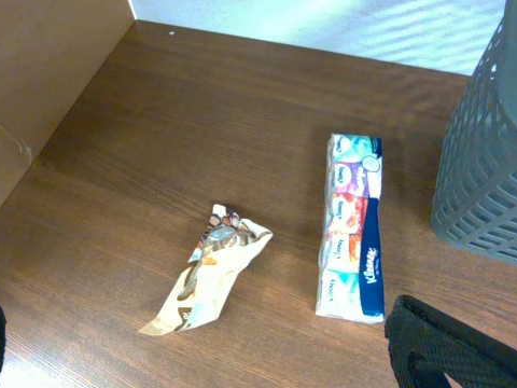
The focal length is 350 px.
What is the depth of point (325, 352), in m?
0.452
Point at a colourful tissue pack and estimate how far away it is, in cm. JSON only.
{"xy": [349, 285], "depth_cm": 43.1}
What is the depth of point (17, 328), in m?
0.523
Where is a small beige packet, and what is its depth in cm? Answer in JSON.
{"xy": [235, 240], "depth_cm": 47.8}
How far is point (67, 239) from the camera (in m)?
0.580
